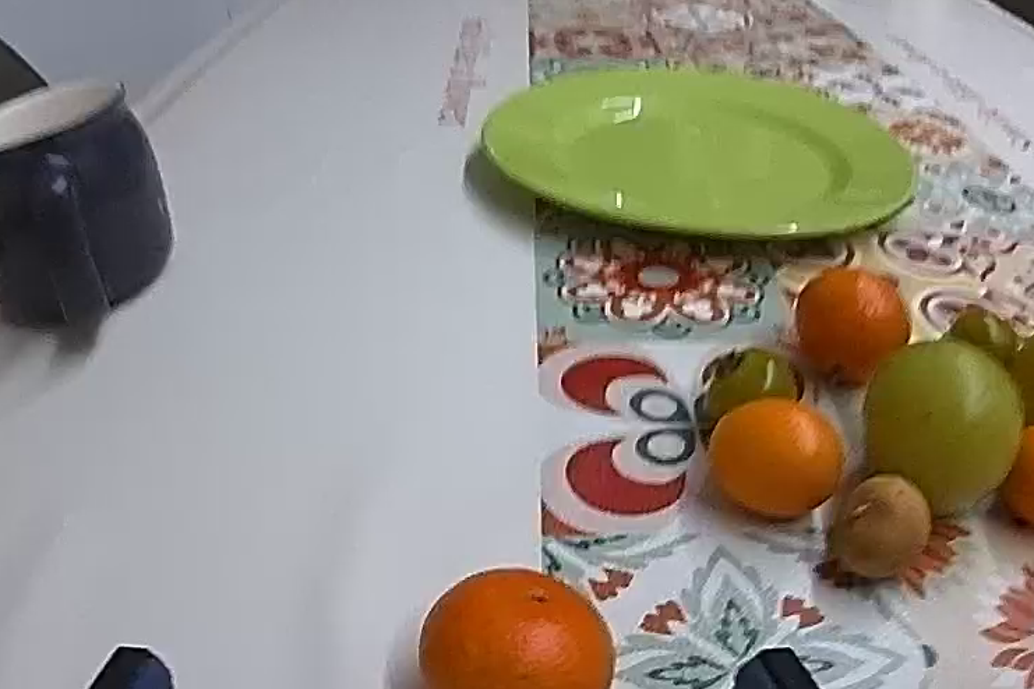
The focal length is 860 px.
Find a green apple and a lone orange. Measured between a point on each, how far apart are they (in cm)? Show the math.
Green apple: at (943, 426), depth ≈ 20.0 cm
Lone orange: at (517, 656), depth ≈ 16.6 cm
Gap across the image ≈ 12.5 cm
Depth gap = 20.0 − 16.6 = 3.4 cm
Distance = √(gap across the image² + depth gap²) = √(12.5² + 3.4²) = 13.0 cm
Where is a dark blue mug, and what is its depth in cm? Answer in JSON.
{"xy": [64, 202], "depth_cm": 28.6}
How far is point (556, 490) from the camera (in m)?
0.246
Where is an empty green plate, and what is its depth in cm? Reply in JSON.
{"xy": [695, 154], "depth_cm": 41.4}
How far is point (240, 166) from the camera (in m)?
0.454
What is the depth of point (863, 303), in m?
0.252
